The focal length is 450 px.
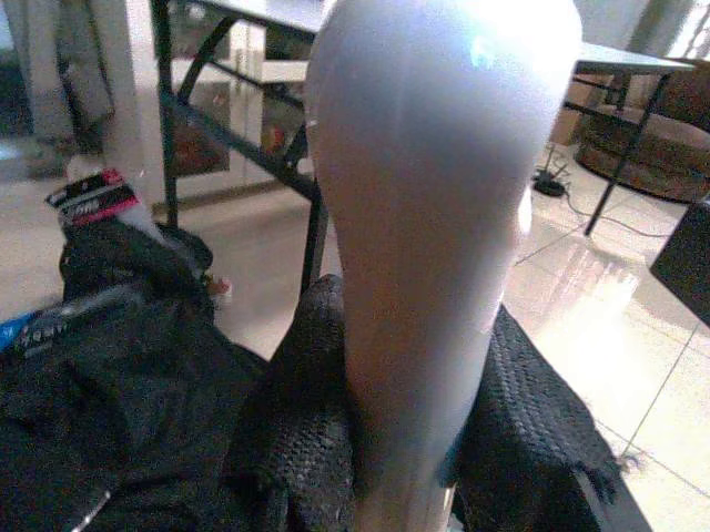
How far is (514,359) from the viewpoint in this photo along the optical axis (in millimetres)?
66

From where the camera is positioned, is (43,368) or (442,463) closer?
(442,463)

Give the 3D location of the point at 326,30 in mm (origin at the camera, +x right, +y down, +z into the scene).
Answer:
(-5, -32, 60)

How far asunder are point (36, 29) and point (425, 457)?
5.364 feet

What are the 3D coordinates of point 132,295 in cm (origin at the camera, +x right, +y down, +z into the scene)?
(-38.8, 4.8, 76.8)

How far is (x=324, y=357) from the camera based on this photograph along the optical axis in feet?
0.218

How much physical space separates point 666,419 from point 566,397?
4.012 ft

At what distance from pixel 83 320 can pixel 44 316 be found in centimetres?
5.2

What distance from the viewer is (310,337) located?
0.227 ft

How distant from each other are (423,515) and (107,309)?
790 millimetres

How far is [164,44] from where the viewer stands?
925 mm

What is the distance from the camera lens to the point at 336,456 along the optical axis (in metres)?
0.058

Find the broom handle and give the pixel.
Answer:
(426,222)

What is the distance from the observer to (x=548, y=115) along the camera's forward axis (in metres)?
0.059

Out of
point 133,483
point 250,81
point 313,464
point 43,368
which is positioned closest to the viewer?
point 313,464

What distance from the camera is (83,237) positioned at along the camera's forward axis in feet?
2.627

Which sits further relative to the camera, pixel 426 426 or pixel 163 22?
pixel 163 22

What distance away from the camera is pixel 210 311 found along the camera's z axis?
99.4 cm
